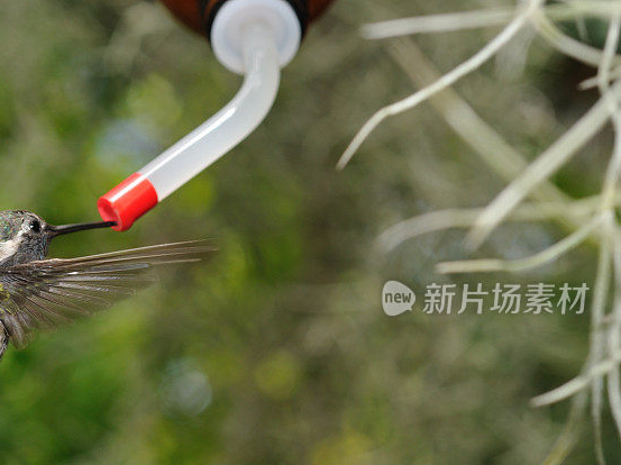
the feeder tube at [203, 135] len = 2.7 inches
